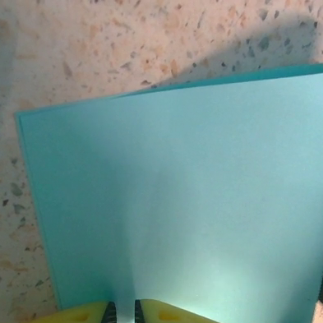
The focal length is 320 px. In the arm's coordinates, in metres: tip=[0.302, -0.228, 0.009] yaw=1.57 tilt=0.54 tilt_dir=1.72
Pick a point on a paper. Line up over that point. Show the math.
Paper: at (200, 205)
Where the gripper would land: (121, 314)
Gap right in the picture ~ 0.024 m
Gap up in the picture ~ 0.030 m
Picture right, in the arm's axes = (cos(yaw), sin(yaw)) = (cos(1.57), sin(1.57)) = (0.001, 1.000)
Picture up, in the arm's axes = (-sin(yaw), cos(yaw)) = (-1.000, 0.001)
Move = gap right * picture right + gap up * picture up = 0.024 * (0.001, 1.000) + 0.030 * (-1.000, 0.001) = (-0.030, 0.024) m
Target = tip + move = (0.302, -0.228) + (-0.030, 0.024) = (0.272, -0.204) m
Length of the move = sqrt((-0.030)**2 + 0.024**2) = 0.038 m
Lined up already (within 0.02 m)? 0.038 >= 0.02, so no
